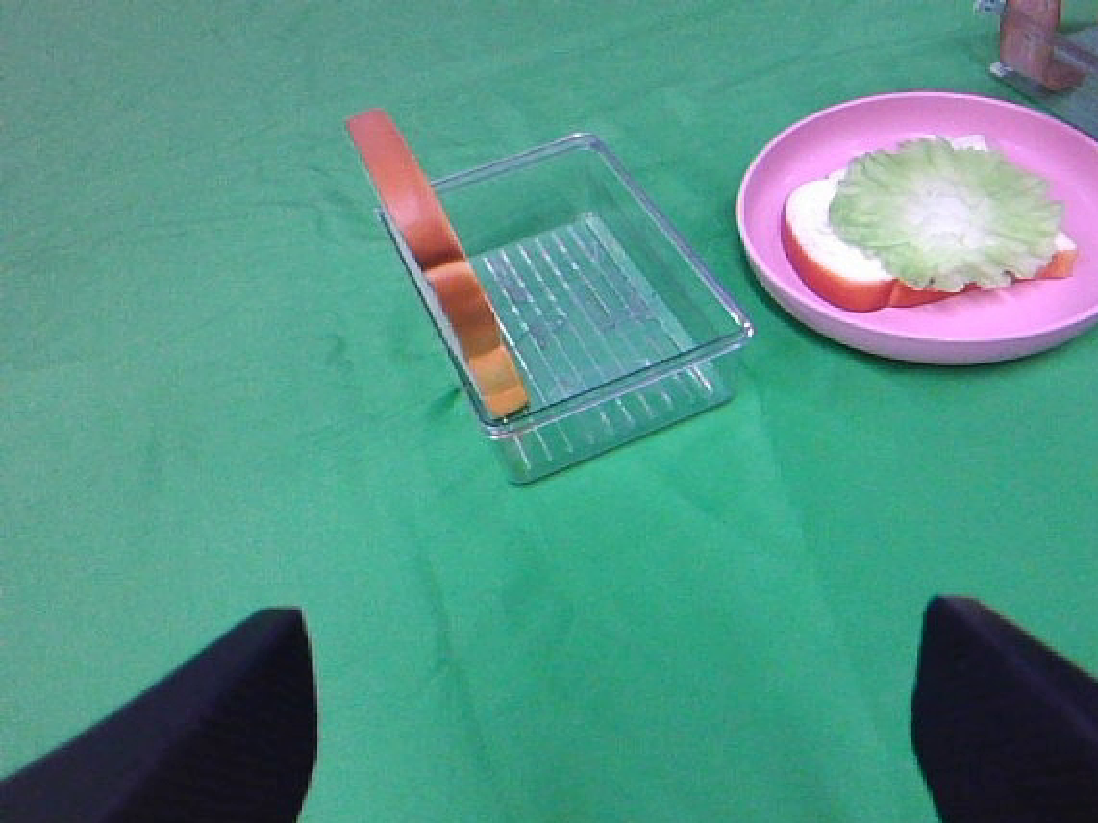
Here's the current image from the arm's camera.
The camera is 356 millimeters above the tabletop.
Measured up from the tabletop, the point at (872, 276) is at 24 millimeters.
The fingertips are 244 millimeters off the tabletop.
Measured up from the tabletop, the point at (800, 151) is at 21 millimeters.
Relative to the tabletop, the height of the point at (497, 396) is 20 millimeters.
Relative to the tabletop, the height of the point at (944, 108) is 28 millimeters.
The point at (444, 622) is 0 millimeters above the tabletop.
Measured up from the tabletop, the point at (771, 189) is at 17 millimeters.
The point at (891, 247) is 28 millimeters above the tabletop.
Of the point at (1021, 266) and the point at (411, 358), the point at (1021, 266) is higher.
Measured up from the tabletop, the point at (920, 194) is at 29 millimeters.
